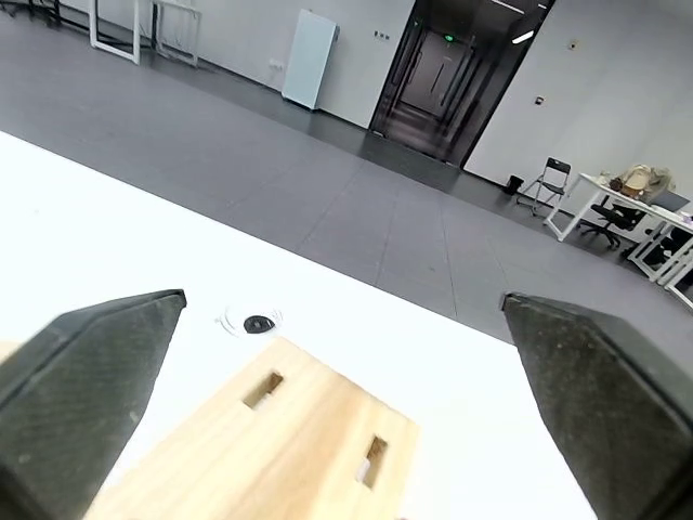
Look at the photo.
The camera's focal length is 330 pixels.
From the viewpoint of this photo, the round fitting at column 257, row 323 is 0.358 m away.
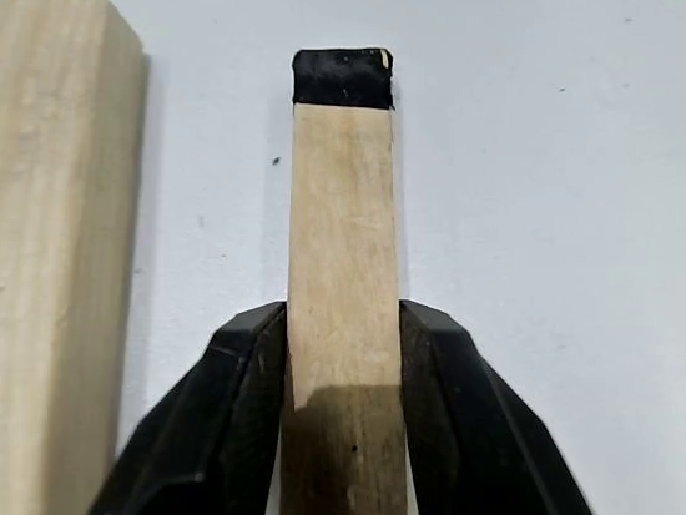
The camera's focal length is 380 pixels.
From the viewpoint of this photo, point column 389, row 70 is 0.111 m away.
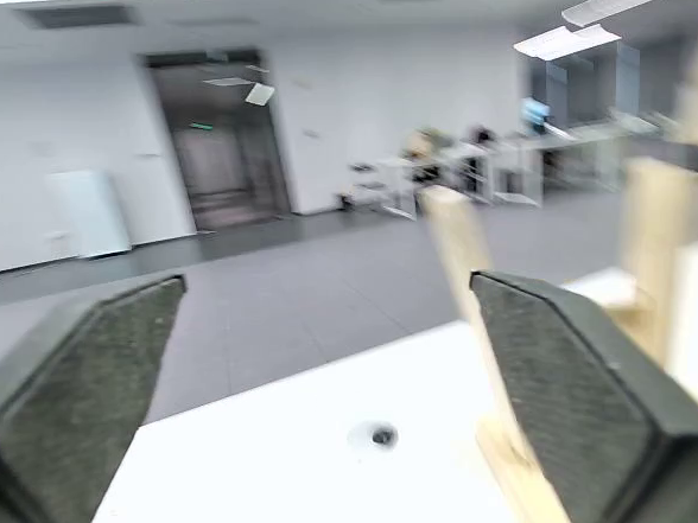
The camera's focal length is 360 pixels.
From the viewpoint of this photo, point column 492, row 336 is 0.090 m away.
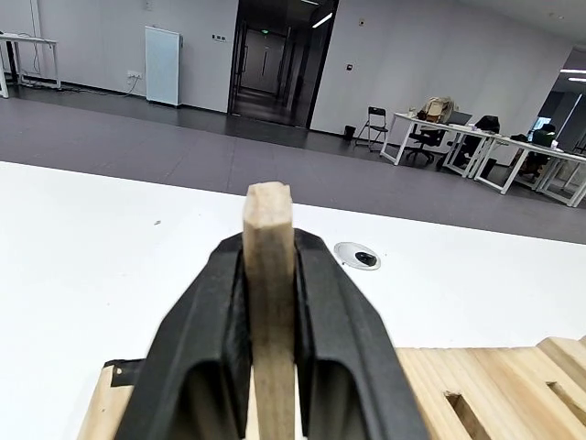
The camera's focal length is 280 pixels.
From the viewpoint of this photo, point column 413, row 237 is 0.436 m away.
